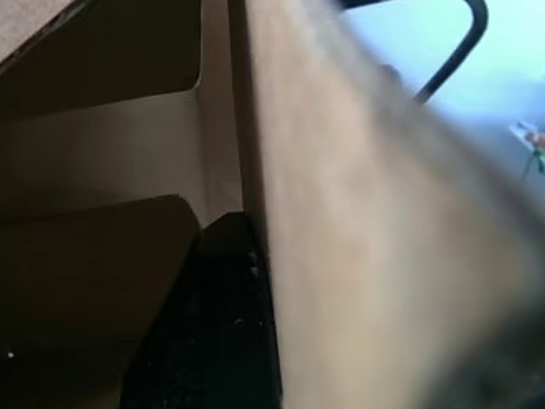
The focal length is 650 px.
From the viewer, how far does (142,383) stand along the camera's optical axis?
6.3 centimetres

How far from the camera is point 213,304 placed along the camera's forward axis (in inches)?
2.74

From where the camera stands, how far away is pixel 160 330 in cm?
6.7

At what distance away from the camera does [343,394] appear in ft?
0.172

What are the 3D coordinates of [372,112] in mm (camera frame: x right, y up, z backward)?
(8, 7, -54)

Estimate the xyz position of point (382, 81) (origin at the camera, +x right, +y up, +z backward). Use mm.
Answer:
(9, 10, -55)

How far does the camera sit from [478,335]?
4.3 cm

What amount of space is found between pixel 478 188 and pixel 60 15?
0.035m

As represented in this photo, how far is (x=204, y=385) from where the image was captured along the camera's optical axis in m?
0.062

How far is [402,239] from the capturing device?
1.90 inches

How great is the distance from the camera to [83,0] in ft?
0.169

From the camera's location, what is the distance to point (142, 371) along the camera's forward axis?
0.210 feet

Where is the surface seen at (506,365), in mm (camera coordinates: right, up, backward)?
(14, -10, -42)
